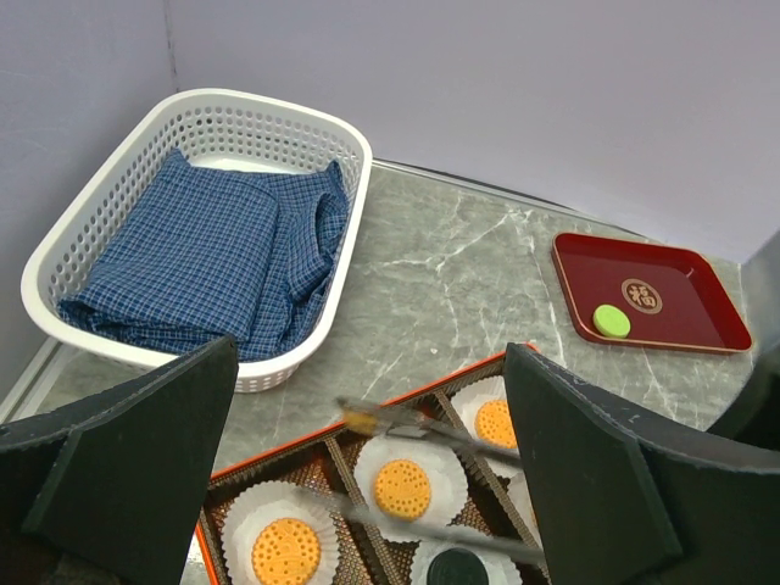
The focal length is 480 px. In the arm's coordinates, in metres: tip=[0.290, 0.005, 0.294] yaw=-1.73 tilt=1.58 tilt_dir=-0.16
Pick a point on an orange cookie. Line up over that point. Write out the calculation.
Orange cookie: pixel (285, 551)
Where the gripper would land: (302, 545)
Error right in the picture ≈ -0.011 m
Error up in the picture ≈ -0.005 m
Picture right, in the arm's axes = (cos(yaw), sin(yaw)) = (cos(-1.73), sin(-1.73)) = (-0.159, -0.987)
Picture up, in the arm's axes = (-sin(yaw), cos(yaw)) = (0.987, -0.159)
Move = error right × picture right + error up × picture up = -0.011 × (-0.159, -0.987) + (-0.005) × (0.987, -0.159) = (-0.003, 0.012) m
Target = tip + move = (0.290, 0.005) + (-0.003, 0.012) = (0.287, 0.017) m
Distance to move = √((-0.003)² + 0.012²) = 0.012 m
Lined up before moving (within 0.02 m)? 0.012 < 0.02, so yes
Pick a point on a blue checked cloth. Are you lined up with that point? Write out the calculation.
Blue checked cloth: pixel (221, 252)
Where the gripper would land: (302, 545)
Error right in the picture ≈ -0.109 m
Error up in the picture ≈ 0.240 m
Picture right, in the arm's axes = (cos(yaw), sin(yaw)) = (cos(-1.73), sin(-1.73)) = (-0.159, -0.987)
Picture up, in the arm's axes = (-sin(yaw), cos(yaw)) = (0.987, -0.159)
Move = error right × picture right + error up × picture up = -0.109 × (-0.159, -0.987) + 0.240 × (0.987, -0.159) = (0.254, 0.069) m
Target = tip + move = (0.290, 0.005) + (0.254, 0.069) = (0.544, 0.074) m
Distance to move = √(0.254² + 0.069²) = 0.263 m
Lined up (within 0.02 m)? 0.263 ≥ 0.02, so no
